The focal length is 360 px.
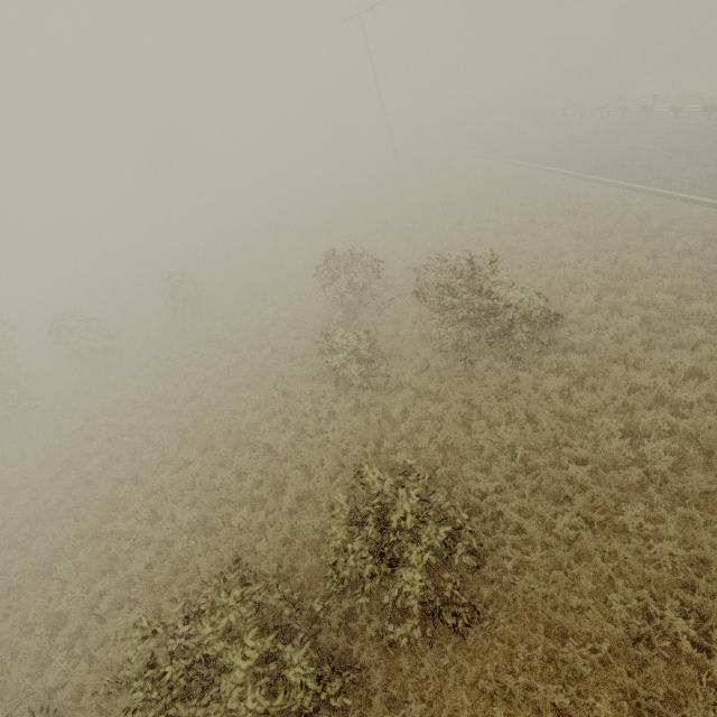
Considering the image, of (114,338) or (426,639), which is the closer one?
(426,639)

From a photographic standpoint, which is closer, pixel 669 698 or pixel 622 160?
pixel 669 698

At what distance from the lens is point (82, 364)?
21.8 meters

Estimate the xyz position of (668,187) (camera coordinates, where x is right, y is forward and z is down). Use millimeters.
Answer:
(13427, 15539, -7405)

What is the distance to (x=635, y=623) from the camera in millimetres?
5965

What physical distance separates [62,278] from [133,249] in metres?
16.6

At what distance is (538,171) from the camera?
22.2 metres

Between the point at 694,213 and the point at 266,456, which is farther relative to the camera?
the point at 694,213

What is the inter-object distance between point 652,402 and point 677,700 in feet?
18.0

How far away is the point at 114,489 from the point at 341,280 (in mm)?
11261

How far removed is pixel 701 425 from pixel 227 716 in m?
10.3

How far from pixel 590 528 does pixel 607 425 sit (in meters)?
2.45

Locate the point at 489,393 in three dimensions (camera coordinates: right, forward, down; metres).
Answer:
(3.67, 10.09, 0.99)

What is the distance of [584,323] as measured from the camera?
10.9m

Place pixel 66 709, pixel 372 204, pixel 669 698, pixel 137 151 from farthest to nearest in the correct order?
1. pixel 137 151
2. pixel 372 204
3. pixel 66 709
4. pixel 669 698

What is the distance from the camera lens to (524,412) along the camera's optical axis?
9.58 meters

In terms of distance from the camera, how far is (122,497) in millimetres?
12148

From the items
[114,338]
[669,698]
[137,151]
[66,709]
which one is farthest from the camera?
[137,151]

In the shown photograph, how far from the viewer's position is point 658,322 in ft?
33.4

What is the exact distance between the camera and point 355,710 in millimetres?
6277

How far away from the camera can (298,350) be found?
588 inches
